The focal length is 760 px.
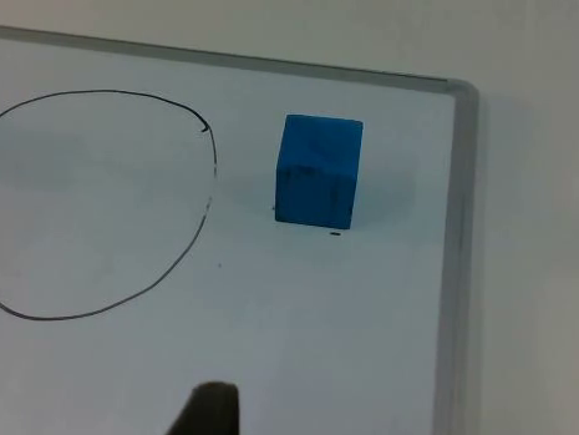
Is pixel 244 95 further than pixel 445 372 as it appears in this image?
Yes

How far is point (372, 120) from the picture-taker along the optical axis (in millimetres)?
554

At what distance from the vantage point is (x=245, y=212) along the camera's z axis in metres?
0.493

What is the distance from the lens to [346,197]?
0.460 m

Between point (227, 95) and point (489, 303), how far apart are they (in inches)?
9.80

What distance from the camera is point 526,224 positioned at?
0.494 m

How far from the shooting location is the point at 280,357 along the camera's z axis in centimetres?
42.2

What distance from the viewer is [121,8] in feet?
2.150

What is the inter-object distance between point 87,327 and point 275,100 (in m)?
0.227

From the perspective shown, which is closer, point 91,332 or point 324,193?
point 91,332

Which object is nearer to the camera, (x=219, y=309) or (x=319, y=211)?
(x=219, y=309)

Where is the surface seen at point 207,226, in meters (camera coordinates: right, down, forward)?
(-0.053, 0.006, 0.485)

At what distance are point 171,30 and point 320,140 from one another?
9.17 inches

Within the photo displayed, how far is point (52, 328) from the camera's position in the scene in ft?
1.423

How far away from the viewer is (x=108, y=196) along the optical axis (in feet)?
1.647

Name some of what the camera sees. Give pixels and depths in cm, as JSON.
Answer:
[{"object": "blue cube", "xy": [318, 170], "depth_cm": 44.8}]

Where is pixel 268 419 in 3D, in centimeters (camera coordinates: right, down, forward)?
(-1.1, 10.6, 39.6)

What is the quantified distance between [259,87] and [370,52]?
10.1cm
